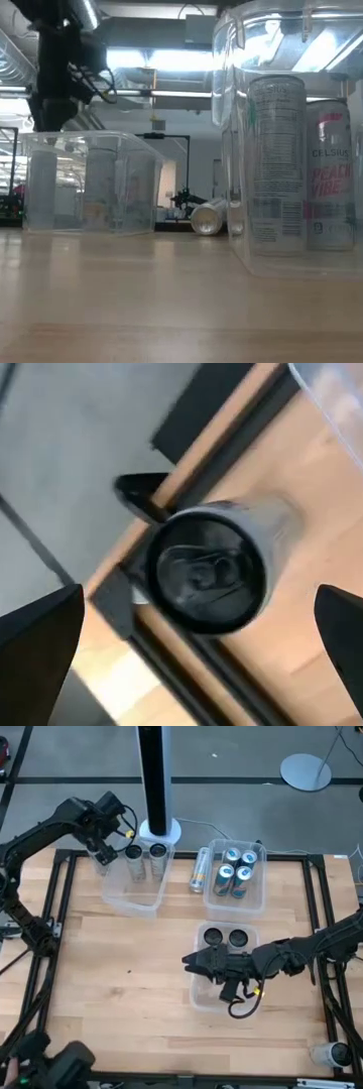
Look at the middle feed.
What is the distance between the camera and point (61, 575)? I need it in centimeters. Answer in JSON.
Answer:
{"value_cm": 151.5}
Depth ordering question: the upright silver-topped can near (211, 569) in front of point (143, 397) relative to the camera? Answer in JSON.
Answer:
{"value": true}
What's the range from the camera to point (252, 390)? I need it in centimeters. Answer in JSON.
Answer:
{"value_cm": 24.7}
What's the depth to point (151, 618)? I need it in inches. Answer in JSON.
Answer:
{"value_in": 12.9}
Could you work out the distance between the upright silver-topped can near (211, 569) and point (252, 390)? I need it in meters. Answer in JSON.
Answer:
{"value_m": 0.172}
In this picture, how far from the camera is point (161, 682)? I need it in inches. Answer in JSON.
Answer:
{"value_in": 13.0}
